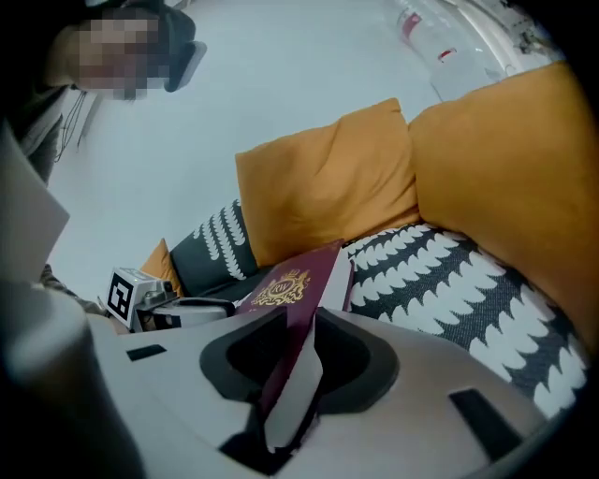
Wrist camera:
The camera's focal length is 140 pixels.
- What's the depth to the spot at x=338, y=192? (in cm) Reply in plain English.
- Its depth is about 27.1 centimetres.
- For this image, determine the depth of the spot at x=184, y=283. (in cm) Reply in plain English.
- It's 58.1 centimetres away.
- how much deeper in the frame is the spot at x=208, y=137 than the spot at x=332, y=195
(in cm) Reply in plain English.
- Around 20.4 centimetres deeper.
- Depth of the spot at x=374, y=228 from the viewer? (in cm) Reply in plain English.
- 25.9 centimetres or so.
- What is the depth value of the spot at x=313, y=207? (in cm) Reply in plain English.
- Around 28.6 centimetres.
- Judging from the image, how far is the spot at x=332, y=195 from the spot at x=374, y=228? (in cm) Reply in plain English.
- Approximately 10.7 centimetres.
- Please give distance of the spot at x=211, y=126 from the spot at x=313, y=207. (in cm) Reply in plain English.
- Somewhere around 62.3 centimetres.
